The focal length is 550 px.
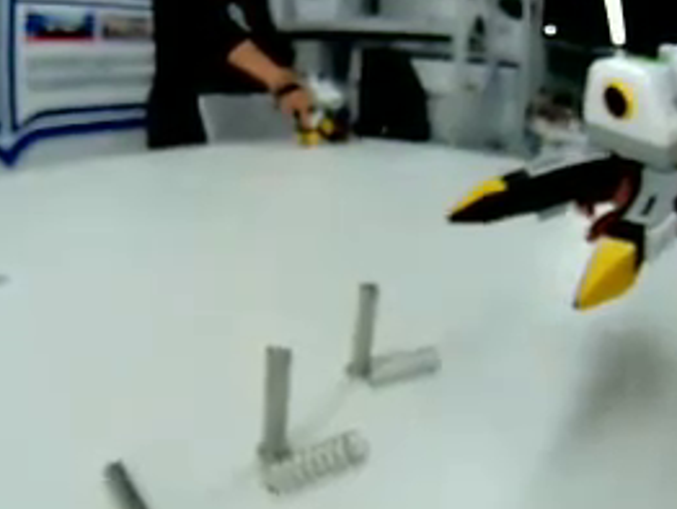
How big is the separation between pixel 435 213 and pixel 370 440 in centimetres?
56.8

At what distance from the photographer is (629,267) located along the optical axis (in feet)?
0.906

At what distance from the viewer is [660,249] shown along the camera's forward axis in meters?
0.287

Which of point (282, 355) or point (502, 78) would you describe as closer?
point (282, 355)

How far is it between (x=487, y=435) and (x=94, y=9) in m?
2.517

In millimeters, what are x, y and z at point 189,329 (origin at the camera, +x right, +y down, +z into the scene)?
(-104, 53, 374)

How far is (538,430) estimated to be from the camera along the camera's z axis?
0.290 meters

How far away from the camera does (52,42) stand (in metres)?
2.004

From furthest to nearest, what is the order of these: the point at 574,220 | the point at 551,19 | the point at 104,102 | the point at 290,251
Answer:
the point at 551,19 → the point at 104,102 → the point at 574,220 → the point at 290,251

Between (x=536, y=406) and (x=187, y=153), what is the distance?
110.4cm

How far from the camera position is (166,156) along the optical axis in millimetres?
1200

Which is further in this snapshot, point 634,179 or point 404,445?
point 634,179

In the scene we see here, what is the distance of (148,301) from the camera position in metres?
0.414

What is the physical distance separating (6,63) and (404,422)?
88.22 inches

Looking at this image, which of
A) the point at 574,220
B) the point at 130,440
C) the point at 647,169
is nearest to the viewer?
the point at 130,440

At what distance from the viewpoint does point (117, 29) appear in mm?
2293

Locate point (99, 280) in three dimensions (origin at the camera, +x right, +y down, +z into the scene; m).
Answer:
(-0.207, 0.021, 0.446)

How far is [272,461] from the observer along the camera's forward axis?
249 millimetres

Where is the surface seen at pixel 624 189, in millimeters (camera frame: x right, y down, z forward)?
(192, -44, 329)

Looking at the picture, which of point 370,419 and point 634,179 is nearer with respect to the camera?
point 370,419

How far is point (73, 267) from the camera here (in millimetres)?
472

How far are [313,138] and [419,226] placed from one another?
81.5 cm

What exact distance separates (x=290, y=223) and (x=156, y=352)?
360mm
